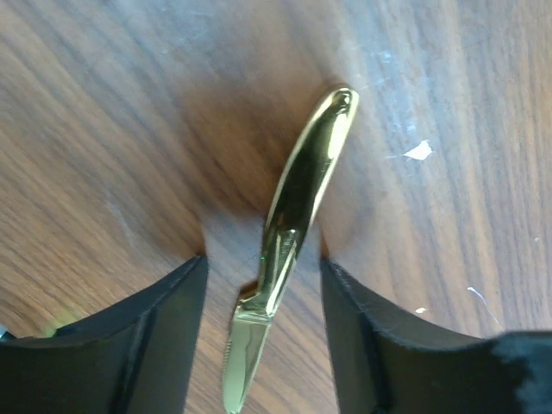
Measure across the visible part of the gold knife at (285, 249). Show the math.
Real size ≈ 1.6 cm
Edge pixels: (262, 240), (298, 254)
Size in pixels = sqrt((298 - 262)^2 + (254 - 240)^2) = 39 px
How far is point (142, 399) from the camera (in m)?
0.079
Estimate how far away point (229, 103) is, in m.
0.112
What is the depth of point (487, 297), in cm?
16.4
